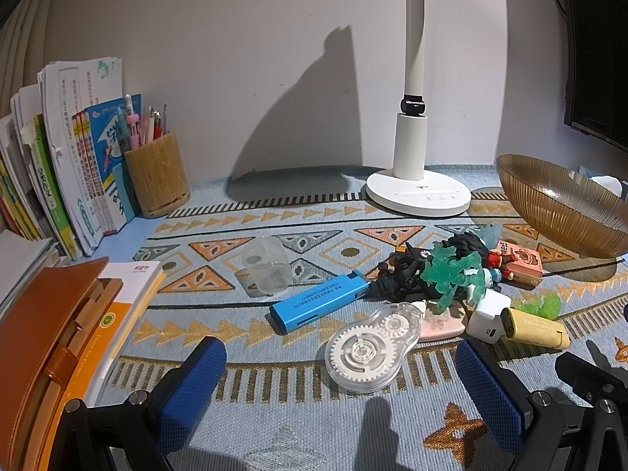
Width-wise, the blue lighter-shaped stick comes in at 25 millimetres.
In camera coordinates, the pen holder has a depth of 340 millimetres.
The longest visible dimension of the blue lighter-shaped stick is 78 millimetres.
Between the white charger and the blue lighter-shaped stick, the one closer to the camera is the white charger.
